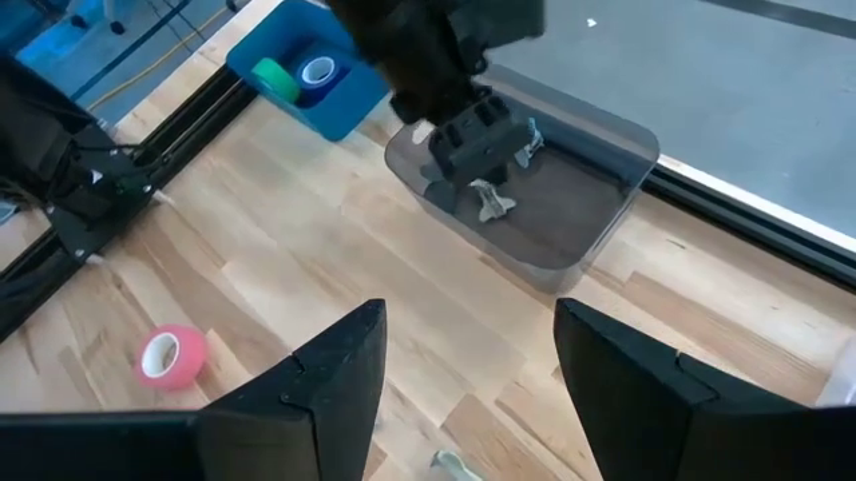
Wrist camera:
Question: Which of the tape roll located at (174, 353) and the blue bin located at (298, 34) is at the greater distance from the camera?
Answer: blue bin

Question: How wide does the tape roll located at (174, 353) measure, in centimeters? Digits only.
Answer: 6.2

